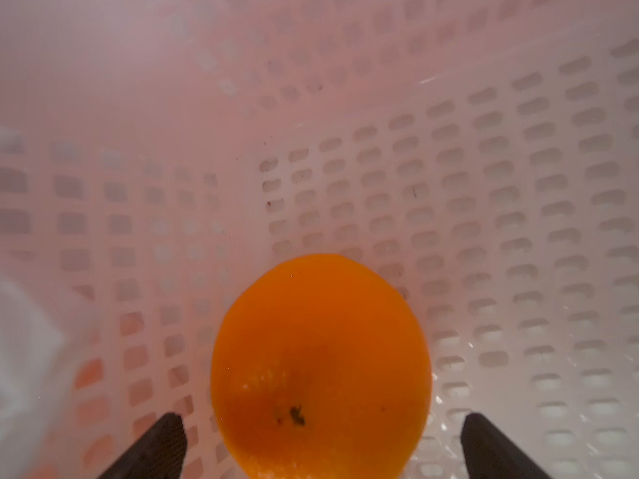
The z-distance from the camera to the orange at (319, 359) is 3.6 inches.
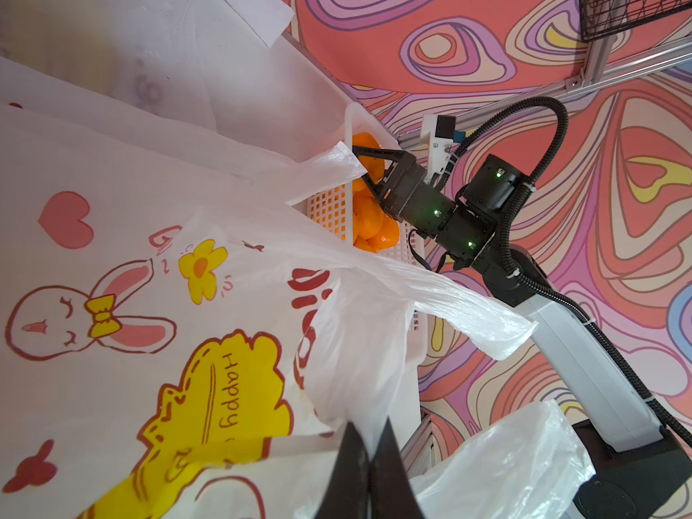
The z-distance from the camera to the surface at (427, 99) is 26.8 inches.
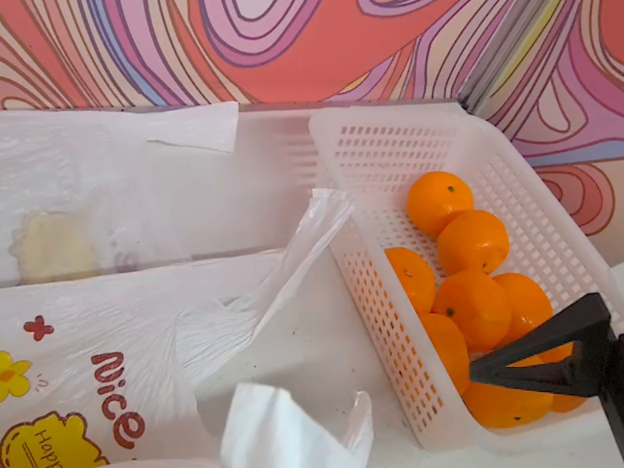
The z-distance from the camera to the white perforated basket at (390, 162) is 25.1 inches.
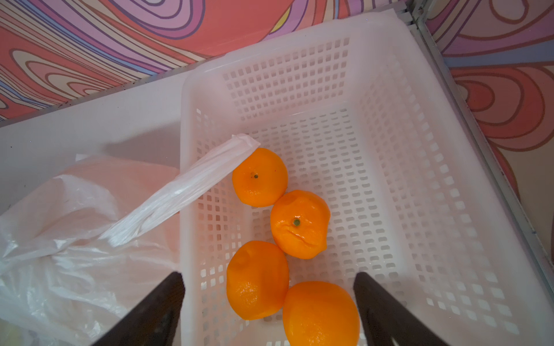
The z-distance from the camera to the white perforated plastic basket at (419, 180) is 8.1 inches.
